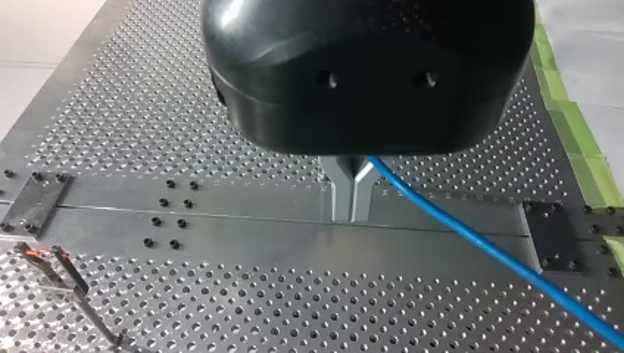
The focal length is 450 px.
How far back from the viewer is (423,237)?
1.744 feet

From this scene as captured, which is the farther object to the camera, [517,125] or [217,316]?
[517,125]

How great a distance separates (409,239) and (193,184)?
0.923 feet

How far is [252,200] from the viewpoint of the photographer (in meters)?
0.563

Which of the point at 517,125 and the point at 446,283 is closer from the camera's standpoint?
the point at 446,283

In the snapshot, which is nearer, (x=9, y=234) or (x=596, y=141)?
(x=9, y=234)

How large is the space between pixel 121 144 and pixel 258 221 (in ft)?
0.782

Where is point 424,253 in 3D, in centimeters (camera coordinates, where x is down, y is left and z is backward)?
(7.3, -12.4, -51.6)

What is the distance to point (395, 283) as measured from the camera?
49.1cm

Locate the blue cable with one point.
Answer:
[470,239]

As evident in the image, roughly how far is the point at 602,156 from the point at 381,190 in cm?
32.0

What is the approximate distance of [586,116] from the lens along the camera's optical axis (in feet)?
2.233

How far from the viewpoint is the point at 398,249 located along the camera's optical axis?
0.520m

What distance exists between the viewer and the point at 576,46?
31.90 inches

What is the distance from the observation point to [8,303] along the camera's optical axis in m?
0.468

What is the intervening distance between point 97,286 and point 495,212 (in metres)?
0.470

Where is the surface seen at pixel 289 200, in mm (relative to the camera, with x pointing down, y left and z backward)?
(13, 35, -564)

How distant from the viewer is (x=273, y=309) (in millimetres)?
469
